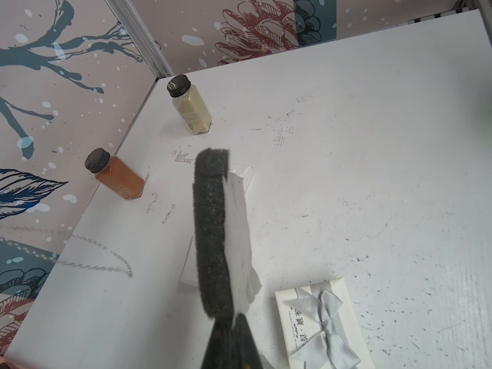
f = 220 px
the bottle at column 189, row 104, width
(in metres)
0.052 m
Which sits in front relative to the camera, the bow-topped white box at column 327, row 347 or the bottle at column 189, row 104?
The bow-topped white box
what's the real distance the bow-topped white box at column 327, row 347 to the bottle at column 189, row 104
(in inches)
15.6 in
